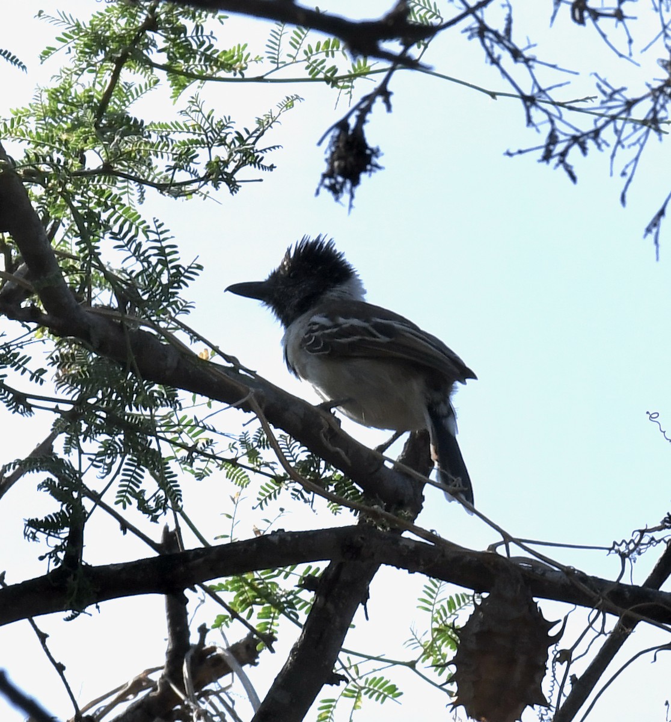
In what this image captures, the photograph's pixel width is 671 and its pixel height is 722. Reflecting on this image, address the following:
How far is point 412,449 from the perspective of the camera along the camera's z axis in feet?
33.1

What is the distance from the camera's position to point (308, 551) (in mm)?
5750

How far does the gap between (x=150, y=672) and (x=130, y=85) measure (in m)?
2.05

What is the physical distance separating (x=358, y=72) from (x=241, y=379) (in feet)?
3.72

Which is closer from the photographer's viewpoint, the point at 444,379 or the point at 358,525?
the point at 358,525

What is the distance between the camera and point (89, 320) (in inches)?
225

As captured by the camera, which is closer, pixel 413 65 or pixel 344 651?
pixel 413 65

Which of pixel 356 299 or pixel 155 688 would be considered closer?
pixel 155 688

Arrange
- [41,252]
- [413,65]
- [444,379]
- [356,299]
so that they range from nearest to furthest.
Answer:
[413,65] < [41,252] < [444,379] < [356,299]

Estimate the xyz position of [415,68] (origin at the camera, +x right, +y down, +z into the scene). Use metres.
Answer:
(0.10, -0.36, 2.31)

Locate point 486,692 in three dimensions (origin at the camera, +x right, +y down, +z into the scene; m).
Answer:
(0.43, 0.94, 5.37)

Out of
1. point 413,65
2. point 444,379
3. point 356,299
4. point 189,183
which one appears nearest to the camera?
point 413,65

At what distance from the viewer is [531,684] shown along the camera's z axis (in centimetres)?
533

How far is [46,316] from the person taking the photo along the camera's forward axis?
18.7 ft

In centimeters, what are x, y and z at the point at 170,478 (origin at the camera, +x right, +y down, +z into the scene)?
(-49, 35, 568)

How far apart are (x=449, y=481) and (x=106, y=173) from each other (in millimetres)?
4043

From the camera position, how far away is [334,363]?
460 inches

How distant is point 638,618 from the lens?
17.9ft

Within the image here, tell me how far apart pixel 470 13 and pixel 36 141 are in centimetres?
344

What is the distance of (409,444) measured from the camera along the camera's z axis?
10.3 metres

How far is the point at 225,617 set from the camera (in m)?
6.62

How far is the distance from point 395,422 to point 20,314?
19.5 ft

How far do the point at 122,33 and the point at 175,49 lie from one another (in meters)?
0.19
